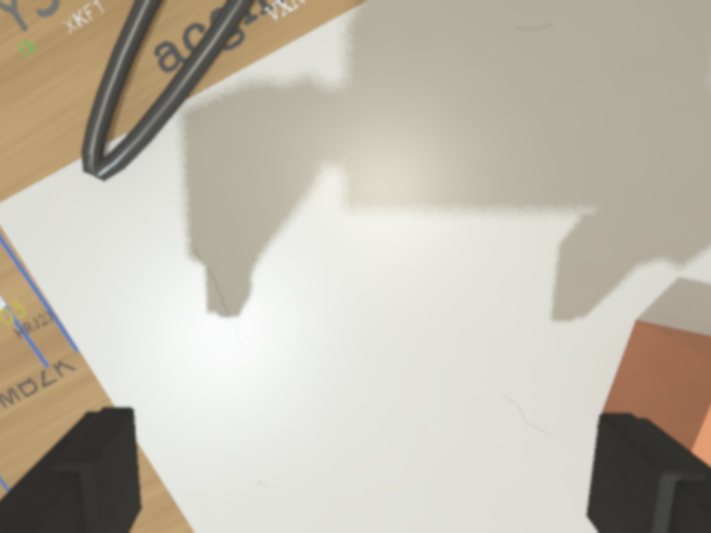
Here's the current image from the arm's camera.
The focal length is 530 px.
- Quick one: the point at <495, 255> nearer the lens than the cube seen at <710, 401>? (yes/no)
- no
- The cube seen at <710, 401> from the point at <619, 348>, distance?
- 4.1 centimeters
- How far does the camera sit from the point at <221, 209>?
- 17.4 centimeters
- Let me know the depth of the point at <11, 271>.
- 17.5 centimeters
